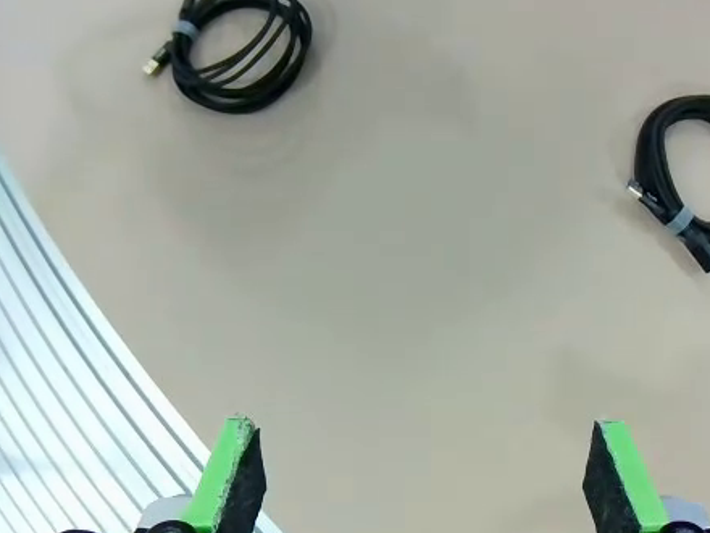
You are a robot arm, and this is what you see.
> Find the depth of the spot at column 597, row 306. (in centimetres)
It's roughly 39.8cm from the lens.
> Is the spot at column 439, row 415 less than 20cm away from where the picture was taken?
No
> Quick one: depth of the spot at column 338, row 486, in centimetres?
Close to 40.1cm.
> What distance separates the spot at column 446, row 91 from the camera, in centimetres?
That's 43.8cm.
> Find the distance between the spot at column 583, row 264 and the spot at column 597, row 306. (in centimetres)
It comes to 3.3cm.
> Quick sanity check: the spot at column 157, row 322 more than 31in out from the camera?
No
